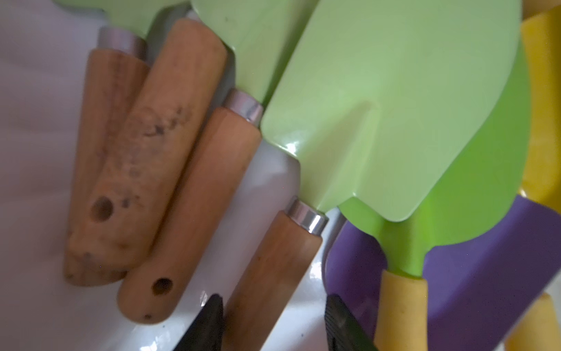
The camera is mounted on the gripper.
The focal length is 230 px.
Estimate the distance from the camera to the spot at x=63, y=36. 9.0 cm
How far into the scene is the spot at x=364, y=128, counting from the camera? 8.7 cm
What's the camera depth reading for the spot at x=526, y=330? 10.0 cm
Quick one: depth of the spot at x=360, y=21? 8.0 cm
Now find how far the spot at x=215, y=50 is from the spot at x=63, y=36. 6.6 cm
